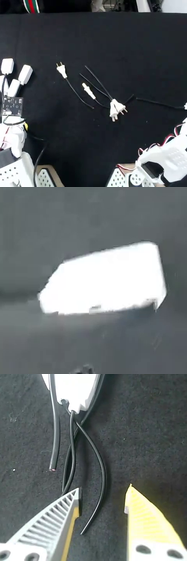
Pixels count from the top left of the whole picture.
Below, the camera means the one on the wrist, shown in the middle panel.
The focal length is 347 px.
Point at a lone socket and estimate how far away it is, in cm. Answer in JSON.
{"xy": [103, 280], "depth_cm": 17.8}
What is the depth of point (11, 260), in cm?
17.5
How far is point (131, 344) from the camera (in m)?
0.200
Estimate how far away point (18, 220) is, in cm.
17.0
